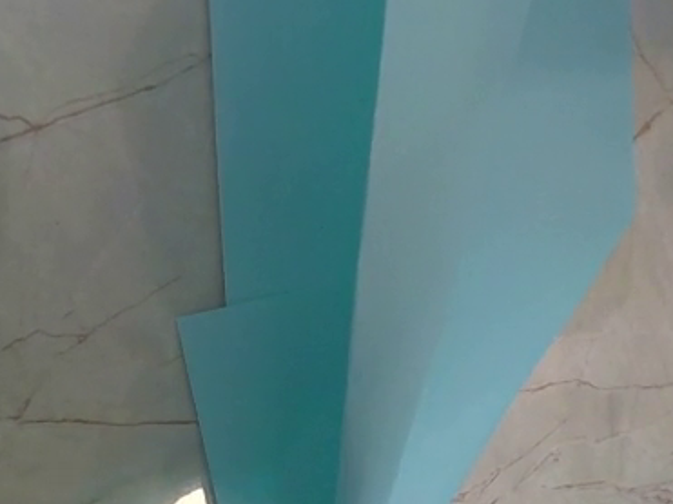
measured distance the paper plane at (403, 243) to the point at (525, 423)	5 centimeters.
measured distance the point at (403, 160) to the point at (196, 249)	4 centimeters.
camera-to-paper plane at (403, 243) distance	13 centimeters.
